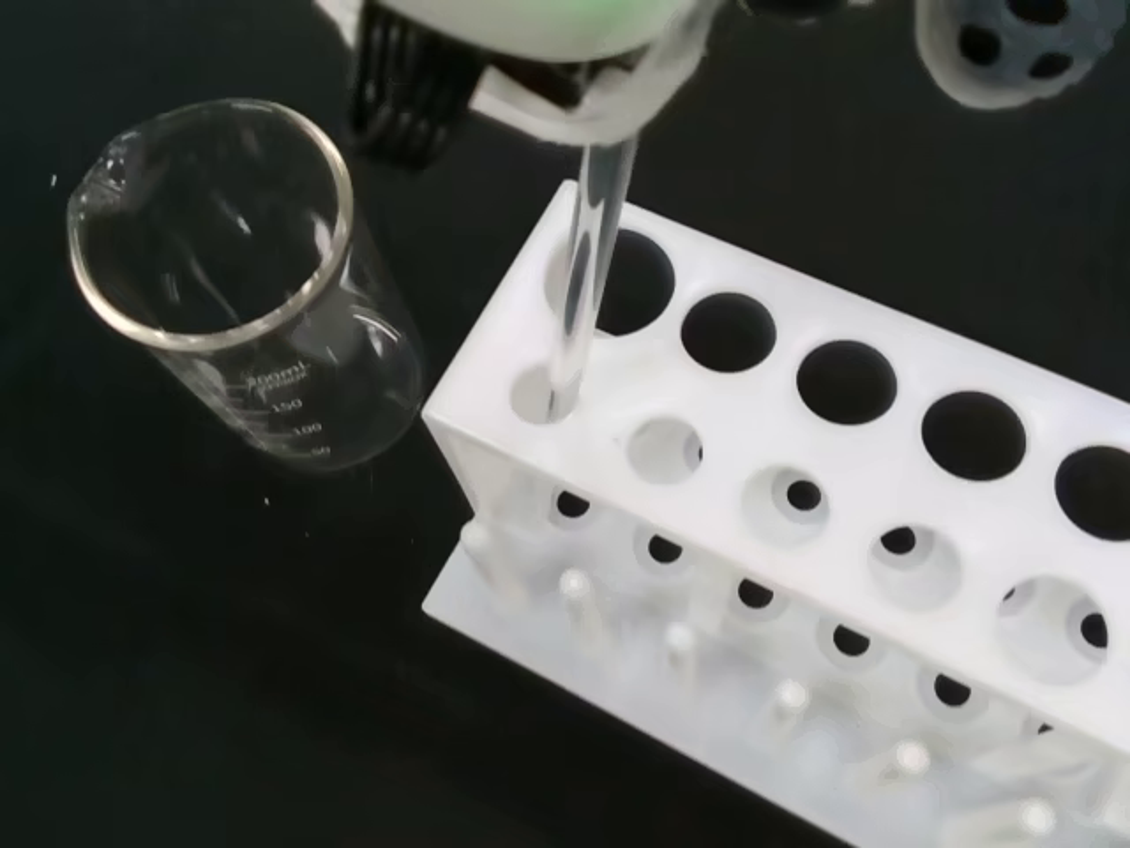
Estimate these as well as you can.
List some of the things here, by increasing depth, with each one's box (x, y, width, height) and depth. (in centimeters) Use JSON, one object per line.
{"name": "white test tube rack", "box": [424, 184, 706, 664], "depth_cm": 22.6}
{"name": "glass beaker", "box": [67, 99, 357, 373], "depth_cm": 30.4}

